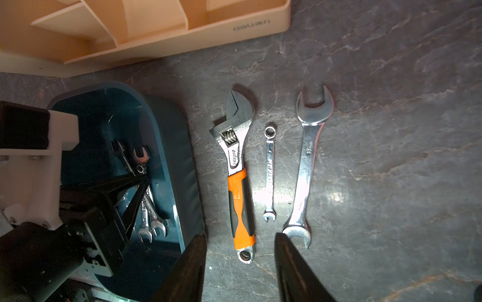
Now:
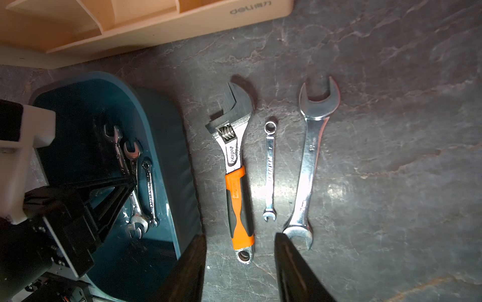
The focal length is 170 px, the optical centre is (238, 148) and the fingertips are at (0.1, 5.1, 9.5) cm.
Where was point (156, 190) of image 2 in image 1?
[162, 192]
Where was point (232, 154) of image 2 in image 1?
[234, 157]
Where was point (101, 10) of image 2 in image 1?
[116, 26]
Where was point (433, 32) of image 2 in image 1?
[416, 47]
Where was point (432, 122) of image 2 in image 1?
[418, 127]
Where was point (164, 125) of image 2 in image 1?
[171, 130]
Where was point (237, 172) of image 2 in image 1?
[239, 174]
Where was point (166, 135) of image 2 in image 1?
[174, 138]
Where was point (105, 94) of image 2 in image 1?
[116, 101]
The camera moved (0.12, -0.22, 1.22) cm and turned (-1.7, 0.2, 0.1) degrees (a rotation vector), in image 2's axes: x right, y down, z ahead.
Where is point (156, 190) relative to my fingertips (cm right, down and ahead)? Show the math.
Same point in image 1: (162, 192)
Lens distortion: small
With the camera's turn undone = (162, 192) rotated by (1.7, -0.2, -0.1) degrees = (162, 187)
Shift in x = 162 - 156 = 6 px, too small to triangulate
Depth: about 24.1 cm
Right of the camera: about -11.6 cm
Down from the camera: about 5.5 cm
Offset = (right, down, depth) - fingertips = (-11.6, 5.5, 24.1) - (0.1, 5.1, 9.5) = (-11.7, 0.4, 14.6) cm
Is that point where the fingertips would close? no
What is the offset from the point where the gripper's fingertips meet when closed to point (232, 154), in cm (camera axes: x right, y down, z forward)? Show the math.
Same point in image 1: (234, 157)
Lens distortion: small
With the camera's turn undone = (234, 157) rotated by (1.7, -0.2, -0.1) degrees = (233, 152)
Shift in y = 152 - 154 = -2 px, too small to triangulate
Depth: about 18.6 cm
Right of the camera = (x - centre x) * depth / focal length = (232 - 238) * 18.6 / 170 = -0.7 cm
Down from the camera = (y - centre y) * depth / focal length = (154 - 148) * 18.6 / 170 = 0.7 cm
Offset = (right, down, depth) - fingertips = (-0.7, 0.7, 18.6) - (0.1, 5.1, 9.5) = (-0.8, -4.4, 9.1) cm
Is that point where the fingertips would close? no
